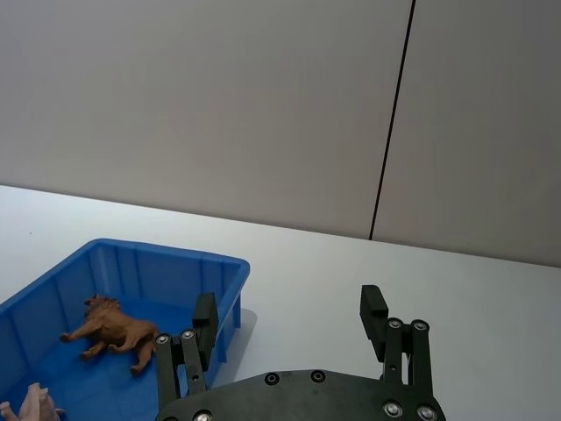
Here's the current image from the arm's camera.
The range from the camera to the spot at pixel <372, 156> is 49.9 centimeters.
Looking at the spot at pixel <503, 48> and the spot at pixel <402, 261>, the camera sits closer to the spot at pixel <503, 48>.
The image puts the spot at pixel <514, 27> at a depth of 40.0 centimeters.
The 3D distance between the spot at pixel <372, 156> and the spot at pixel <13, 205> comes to 59.7 centimeters.
